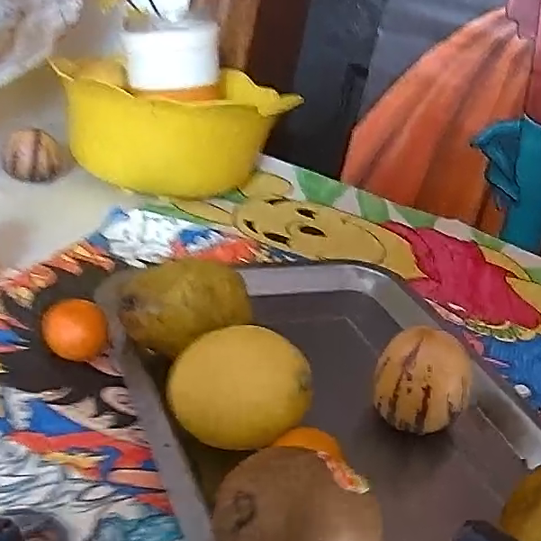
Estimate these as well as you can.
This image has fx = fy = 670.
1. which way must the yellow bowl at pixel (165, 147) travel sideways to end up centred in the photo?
right
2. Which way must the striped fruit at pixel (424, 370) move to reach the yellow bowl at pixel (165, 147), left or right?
left
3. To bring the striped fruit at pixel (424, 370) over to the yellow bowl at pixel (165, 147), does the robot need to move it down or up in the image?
up
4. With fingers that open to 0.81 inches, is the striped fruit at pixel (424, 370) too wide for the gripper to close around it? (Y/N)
Y
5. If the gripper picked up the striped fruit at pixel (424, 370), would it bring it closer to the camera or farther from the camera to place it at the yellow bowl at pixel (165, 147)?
farther
